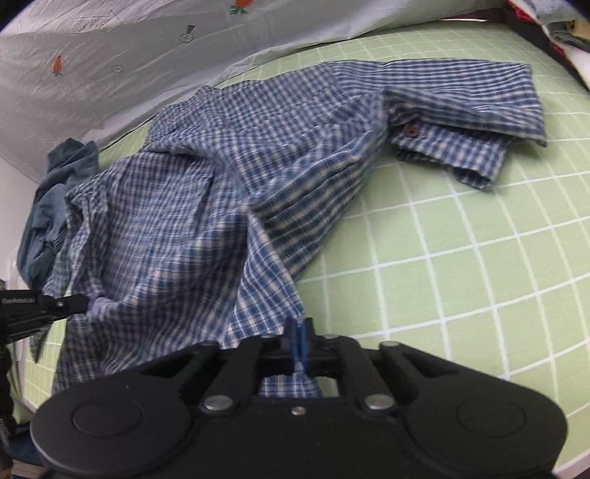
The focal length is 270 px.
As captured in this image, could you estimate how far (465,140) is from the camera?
7.84 inches

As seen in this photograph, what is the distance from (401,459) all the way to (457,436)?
0.01 meters

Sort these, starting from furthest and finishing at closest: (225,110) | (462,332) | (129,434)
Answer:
1. (225,110)
2. (462,332)
3. (129,434)

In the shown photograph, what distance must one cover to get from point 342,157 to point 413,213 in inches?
2.80

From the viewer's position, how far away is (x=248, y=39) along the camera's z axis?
1.293 feet

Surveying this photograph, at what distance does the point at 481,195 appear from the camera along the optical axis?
19.1 cm

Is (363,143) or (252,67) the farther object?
(252,67)

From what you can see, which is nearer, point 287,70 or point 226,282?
point 226,282

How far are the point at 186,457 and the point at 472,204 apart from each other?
23.5 cm

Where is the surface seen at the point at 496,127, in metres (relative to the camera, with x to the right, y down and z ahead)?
(0.173, -0.113, 0.179)

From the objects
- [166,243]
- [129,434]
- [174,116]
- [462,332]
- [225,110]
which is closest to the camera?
[129,434]

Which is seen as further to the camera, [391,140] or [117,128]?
[117,128]

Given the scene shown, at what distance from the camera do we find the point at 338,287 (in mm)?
197

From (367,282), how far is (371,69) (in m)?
0.28

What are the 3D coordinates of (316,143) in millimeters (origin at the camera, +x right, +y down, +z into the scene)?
(13, -105, 246)

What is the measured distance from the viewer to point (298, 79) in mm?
319

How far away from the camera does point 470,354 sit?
0.482 ft

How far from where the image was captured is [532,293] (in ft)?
0.47

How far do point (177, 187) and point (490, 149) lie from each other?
1.125ft

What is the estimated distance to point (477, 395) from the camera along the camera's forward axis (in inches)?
1.99

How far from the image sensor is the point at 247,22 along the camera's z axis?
1.179 ft

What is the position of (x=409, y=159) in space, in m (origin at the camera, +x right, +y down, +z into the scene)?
(0.098, -0.088, 0.229)
